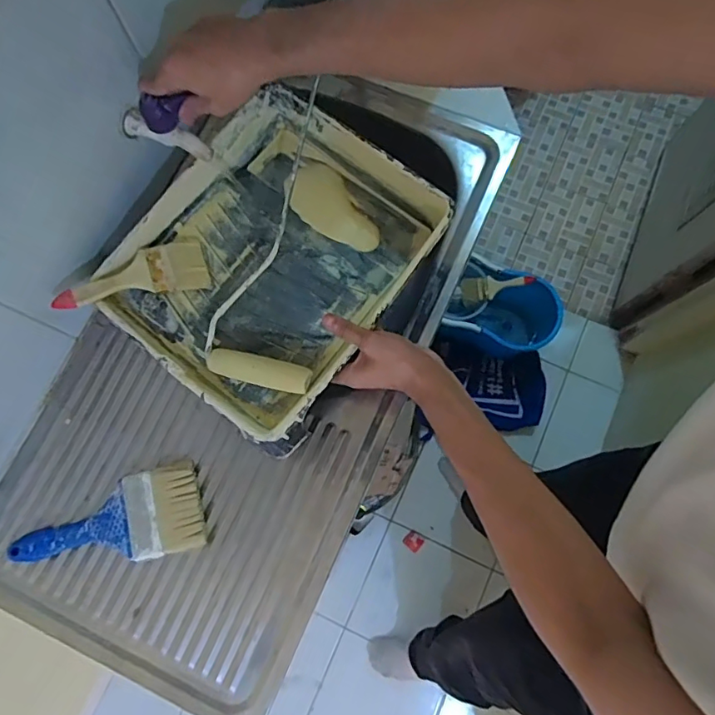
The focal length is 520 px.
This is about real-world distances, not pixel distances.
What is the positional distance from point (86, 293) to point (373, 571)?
107.4 centimetres

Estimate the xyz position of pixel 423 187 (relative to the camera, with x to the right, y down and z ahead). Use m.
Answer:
(0.073, -0.190, 0.576)

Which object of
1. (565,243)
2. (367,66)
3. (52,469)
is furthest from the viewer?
(565,243)

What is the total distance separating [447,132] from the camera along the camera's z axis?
69.7 cm

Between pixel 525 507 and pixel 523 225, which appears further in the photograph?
pixel 523 225

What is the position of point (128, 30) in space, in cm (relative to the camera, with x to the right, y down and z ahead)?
(-23.2, -33.1, 52.1)

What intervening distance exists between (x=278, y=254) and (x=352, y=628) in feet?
3.590

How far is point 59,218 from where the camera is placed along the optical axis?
1.805ft

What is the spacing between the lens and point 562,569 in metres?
0.392

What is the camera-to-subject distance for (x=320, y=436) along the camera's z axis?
625mm

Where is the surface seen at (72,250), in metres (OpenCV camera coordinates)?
(-0.324, -0.121, 0.585)

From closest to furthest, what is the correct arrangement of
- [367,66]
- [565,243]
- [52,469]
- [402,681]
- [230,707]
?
[367,66] < [230,707] < [52,469] < [402,681] < [565,243]

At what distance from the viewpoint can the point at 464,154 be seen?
69.8 centimetres

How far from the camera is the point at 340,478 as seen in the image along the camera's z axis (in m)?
0.614

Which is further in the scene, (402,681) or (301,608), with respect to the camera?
(402,681)

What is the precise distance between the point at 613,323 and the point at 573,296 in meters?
0.152

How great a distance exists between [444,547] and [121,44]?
4.189 feet

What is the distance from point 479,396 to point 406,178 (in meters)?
0.974

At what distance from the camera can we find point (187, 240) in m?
0.617

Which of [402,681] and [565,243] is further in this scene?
[565,243]

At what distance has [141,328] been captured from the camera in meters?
0.589

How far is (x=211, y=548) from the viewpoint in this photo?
593 mm

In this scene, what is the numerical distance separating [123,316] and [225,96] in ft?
0.867
